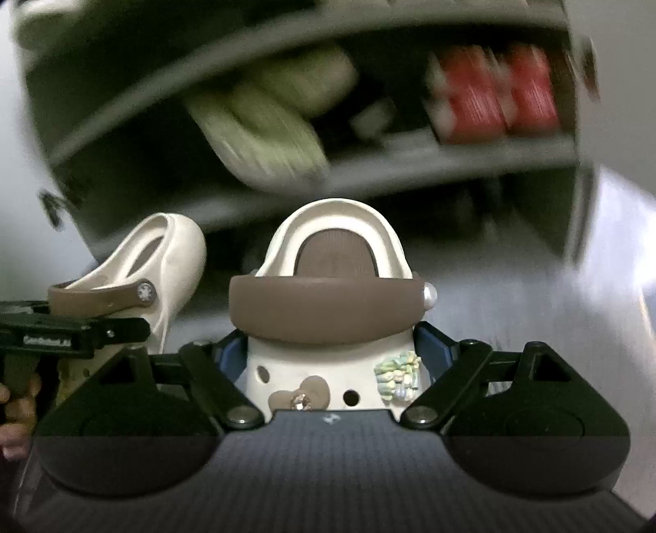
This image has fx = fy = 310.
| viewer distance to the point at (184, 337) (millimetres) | 471 |
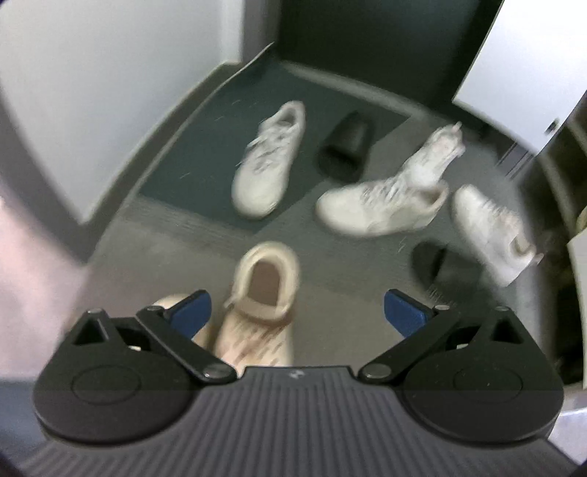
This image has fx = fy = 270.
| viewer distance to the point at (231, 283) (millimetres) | 454 |
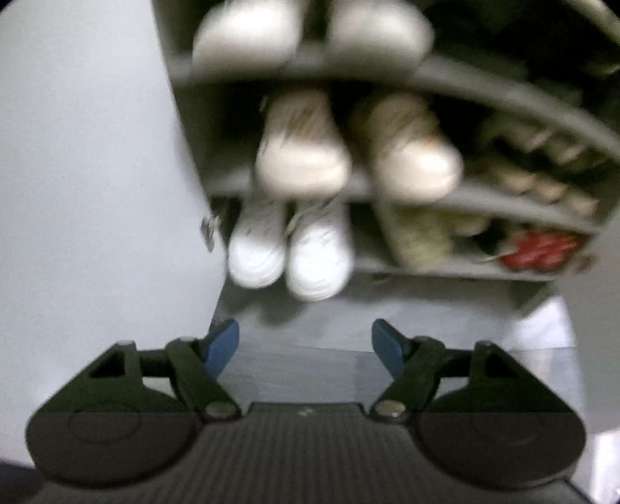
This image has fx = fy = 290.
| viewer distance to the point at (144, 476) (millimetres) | 34 |
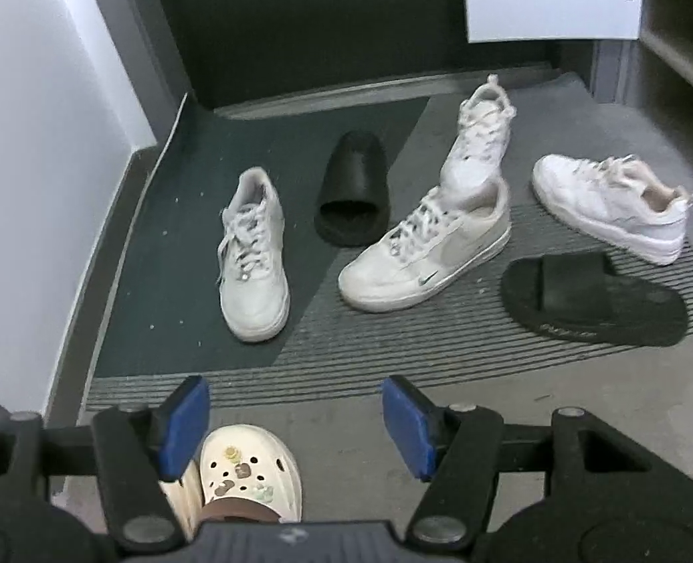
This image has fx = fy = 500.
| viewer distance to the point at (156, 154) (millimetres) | 973 |
